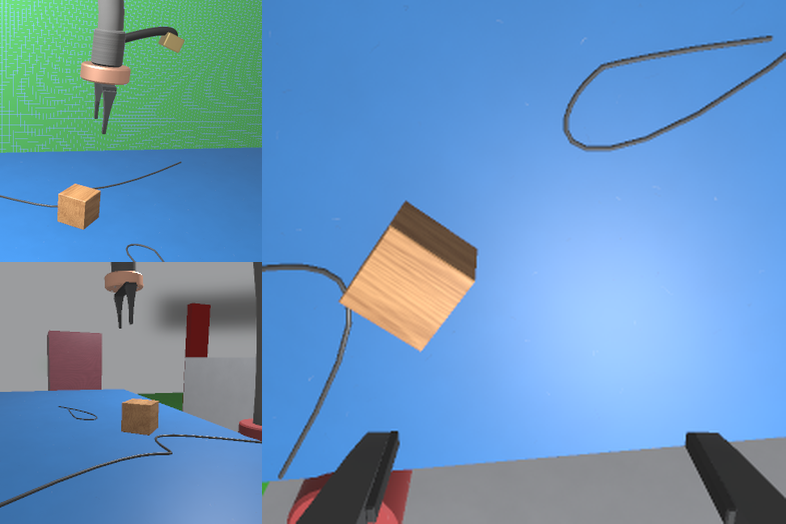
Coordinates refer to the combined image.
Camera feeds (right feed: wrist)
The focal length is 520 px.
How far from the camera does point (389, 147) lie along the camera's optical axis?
32.3 cm

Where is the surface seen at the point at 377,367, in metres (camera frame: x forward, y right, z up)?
(0.379, -0.108, -0.077)

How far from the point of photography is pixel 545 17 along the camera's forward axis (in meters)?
0.303

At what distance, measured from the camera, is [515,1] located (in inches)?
11.77

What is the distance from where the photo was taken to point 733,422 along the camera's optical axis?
0.414m

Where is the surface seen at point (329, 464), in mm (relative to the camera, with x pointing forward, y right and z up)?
(408, -155, -161)

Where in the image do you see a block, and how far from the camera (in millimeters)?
[412, 278], 295 millimeters

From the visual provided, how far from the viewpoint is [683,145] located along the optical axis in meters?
0.334

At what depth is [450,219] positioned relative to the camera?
1.123ft

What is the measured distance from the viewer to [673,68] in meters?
0.318

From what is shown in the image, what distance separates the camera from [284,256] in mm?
344
